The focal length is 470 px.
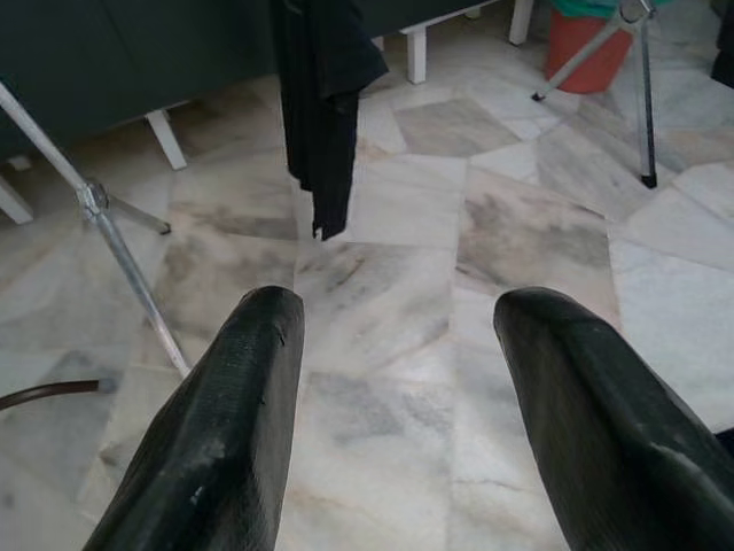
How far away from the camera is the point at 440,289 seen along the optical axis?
90.3 centimetres

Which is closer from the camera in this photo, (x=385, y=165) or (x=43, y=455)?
(x=43, y=455)

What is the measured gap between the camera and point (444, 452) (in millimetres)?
724

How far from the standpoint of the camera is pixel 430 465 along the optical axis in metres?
0.713

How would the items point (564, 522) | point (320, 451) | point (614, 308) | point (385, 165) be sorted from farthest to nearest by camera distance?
point (385, 165), point (614, 308), point (320, 451), point (564, 522)

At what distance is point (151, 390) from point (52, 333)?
0.867 feet

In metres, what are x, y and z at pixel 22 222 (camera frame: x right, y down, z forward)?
(-0.834, -0.134, 1.091)

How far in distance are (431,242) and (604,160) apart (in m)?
0.481

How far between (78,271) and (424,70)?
3.319 ft

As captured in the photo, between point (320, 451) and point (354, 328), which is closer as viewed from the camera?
point (320, 451)

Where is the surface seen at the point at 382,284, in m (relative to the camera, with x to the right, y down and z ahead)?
(0.009, 0.010, 0.920)

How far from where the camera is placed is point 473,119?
1.224m

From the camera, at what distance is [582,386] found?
66 millimetres

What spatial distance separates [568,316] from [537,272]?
880 mm

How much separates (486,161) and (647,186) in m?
0.351

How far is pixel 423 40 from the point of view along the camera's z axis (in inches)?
49.18

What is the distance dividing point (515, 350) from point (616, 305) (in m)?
0.868

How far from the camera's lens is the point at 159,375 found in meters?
0.830

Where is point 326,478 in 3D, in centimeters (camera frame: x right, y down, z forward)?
(-7.8, 29.8, 70.8)

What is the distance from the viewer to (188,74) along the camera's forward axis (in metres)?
0.956

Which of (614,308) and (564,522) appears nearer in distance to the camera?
(564,522)

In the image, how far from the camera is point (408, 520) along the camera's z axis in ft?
2.193

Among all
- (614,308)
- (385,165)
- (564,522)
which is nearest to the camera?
(564,522)
